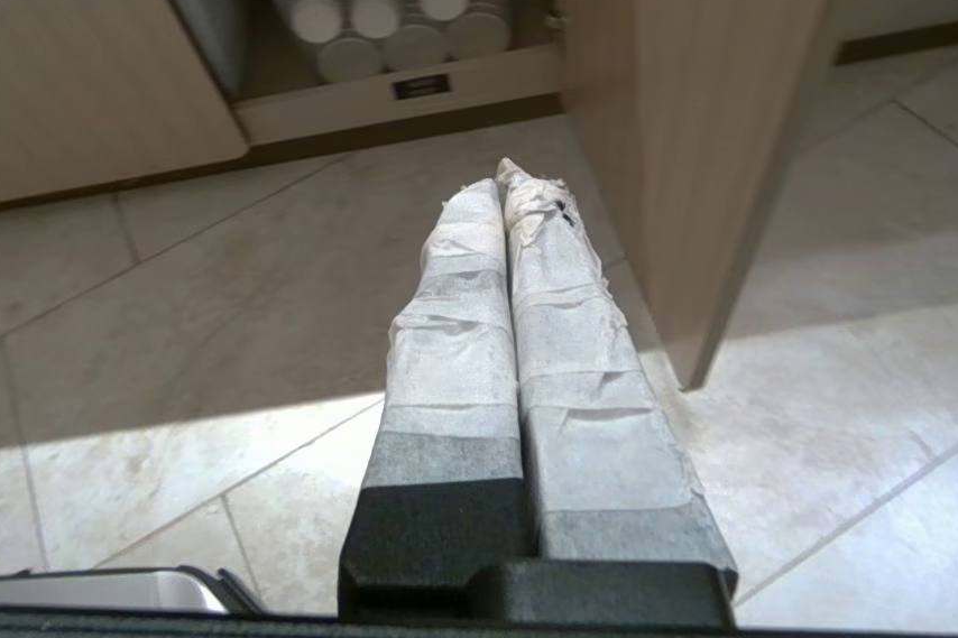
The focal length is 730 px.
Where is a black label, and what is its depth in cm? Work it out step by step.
Pixel: (433, 84)
Edge pixels: (394, 91), (449, 81)
Apparent span = √((449 − 394)² + (91 − 81)²) = 56 px
Real span ≈ 6.9 cm
Depth = focal length × real span ÷ apparent span = 730 × 6.9 ÷ 56 = 89.9 cm
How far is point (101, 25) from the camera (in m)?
0.741
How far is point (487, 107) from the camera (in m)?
0.945
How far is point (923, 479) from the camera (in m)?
0.652
